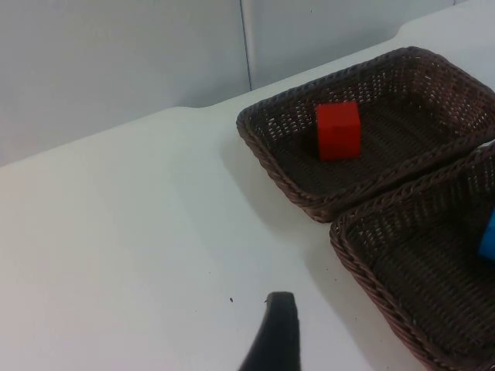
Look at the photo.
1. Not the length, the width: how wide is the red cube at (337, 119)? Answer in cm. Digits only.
5
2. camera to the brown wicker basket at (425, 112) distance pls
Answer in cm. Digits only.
64
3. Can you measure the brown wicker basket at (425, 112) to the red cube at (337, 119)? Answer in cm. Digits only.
15
